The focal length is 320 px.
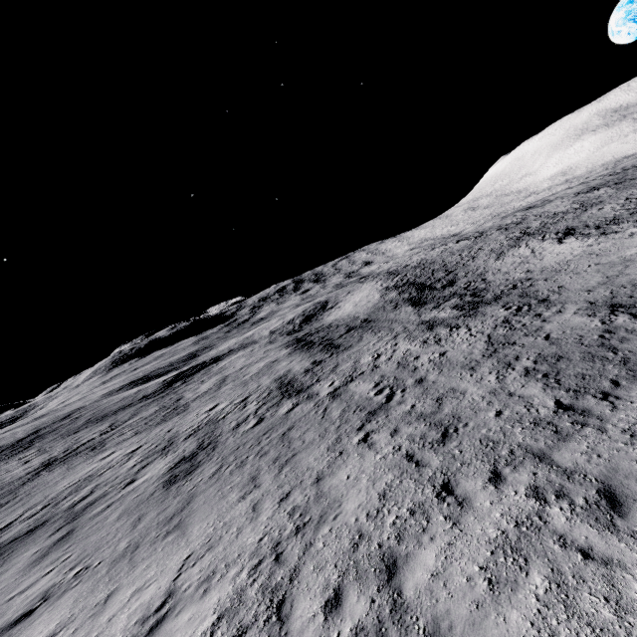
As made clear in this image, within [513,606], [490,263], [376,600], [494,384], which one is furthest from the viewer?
[490,263]

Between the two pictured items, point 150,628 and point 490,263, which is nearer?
point 150,628

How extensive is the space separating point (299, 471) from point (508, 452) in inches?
254

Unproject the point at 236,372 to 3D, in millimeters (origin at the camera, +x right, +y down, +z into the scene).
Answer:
(-8741, 5775, 33906)

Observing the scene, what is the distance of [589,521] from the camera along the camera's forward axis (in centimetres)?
514

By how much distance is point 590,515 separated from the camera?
17.2 ft

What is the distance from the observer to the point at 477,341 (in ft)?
54.4

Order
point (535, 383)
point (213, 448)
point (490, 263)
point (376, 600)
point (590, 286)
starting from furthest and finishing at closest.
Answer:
point (490, 263)
point (590, 286)
point (213, 448)
point (535, 383)
point (376, 600)

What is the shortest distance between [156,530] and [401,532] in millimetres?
8902

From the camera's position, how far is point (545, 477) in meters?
6.43

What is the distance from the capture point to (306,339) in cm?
3756

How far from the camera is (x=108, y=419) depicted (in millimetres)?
35781

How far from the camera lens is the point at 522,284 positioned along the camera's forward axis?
26297mm

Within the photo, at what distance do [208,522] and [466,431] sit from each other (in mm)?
8412

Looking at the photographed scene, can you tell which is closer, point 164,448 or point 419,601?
point 419,601

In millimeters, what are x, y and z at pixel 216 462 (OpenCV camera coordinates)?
(-4675, 6590, 14594)

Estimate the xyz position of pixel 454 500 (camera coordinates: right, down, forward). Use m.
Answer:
(2.90, 3.87, 6.79)

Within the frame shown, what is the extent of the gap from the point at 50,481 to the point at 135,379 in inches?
2417

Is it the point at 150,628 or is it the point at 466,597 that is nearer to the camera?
the point at 466,597

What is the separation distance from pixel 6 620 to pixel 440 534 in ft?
41.8

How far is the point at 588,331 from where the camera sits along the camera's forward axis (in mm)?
12750

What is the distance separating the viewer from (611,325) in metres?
12.5

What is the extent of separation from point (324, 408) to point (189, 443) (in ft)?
29.5
